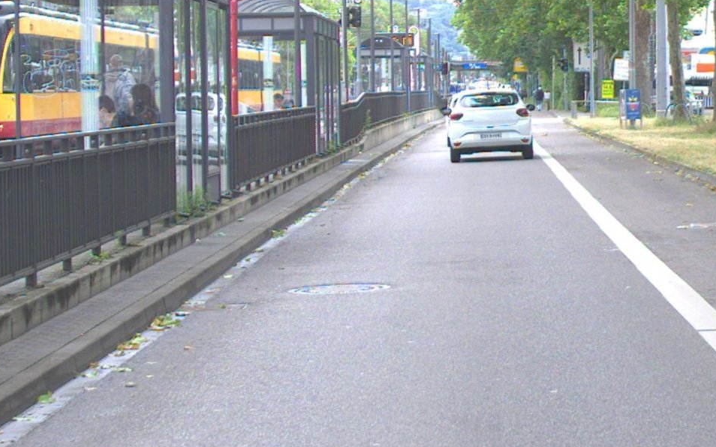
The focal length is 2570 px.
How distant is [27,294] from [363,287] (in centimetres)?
473

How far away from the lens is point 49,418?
1234cm

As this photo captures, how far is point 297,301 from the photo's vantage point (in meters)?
18.8

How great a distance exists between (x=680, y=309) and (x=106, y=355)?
13.4 ft

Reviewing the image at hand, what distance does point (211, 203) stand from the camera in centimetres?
2478

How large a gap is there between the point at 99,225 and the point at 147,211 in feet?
8.10

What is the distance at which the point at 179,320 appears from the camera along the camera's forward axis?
17.5 m

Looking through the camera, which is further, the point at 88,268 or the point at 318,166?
the point at 318,166

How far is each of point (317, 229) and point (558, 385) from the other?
1451 cm

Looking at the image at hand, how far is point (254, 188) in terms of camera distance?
29.9 meters

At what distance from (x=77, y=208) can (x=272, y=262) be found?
5.47 meters

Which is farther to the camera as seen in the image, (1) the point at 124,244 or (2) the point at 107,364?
(1) the point at 124,244

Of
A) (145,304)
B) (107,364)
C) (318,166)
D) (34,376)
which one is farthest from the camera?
(318,166)

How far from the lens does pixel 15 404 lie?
12.0 metres

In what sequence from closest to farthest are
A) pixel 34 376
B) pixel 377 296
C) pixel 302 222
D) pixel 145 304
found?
pixel 34 376 < pixel 145 304 < pixel 377 296 < pixel 302 222

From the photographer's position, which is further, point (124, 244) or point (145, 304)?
point (124, 244)

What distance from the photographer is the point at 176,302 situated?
17.8 m

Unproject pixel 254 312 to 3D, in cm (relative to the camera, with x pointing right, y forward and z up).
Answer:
(-72, 1808, -62)

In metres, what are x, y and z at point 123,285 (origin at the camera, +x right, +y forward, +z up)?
(-1.67, 18.49, -0.44)

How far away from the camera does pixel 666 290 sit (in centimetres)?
1819

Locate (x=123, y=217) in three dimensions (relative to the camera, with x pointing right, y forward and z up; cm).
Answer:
(-177, 1951, 5)

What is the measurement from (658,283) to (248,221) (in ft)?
29.4

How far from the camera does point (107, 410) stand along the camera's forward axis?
1261 cm
